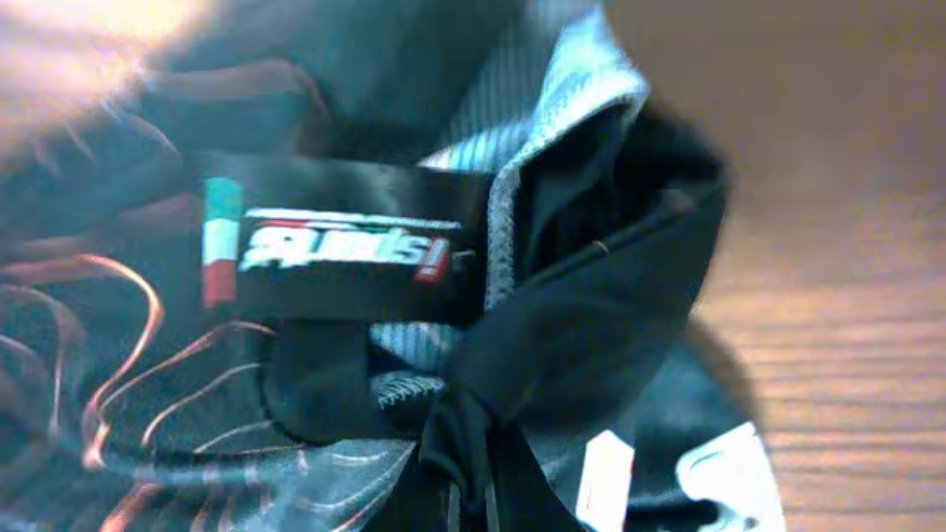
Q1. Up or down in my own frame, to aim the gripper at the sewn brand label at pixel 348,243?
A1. up

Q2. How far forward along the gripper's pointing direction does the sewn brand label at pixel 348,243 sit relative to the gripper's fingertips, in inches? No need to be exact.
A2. 2 inches

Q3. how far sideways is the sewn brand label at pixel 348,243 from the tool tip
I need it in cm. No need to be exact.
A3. left 3 centimeters

